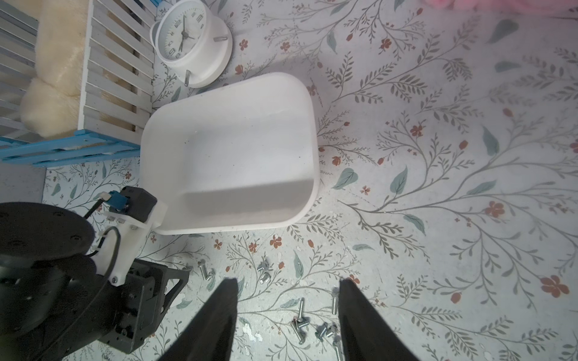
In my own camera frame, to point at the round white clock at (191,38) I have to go up.
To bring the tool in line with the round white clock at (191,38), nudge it left.
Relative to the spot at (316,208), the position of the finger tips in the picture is lower.
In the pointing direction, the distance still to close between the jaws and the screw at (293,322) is 91 millimeters.
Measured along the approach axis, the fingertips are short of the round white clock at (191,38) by 295 millimeters.
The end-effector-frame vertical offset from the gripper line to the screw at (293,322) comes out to 183 millimeters down.
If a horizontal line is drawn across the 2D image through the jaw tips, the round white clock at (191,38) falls above it.
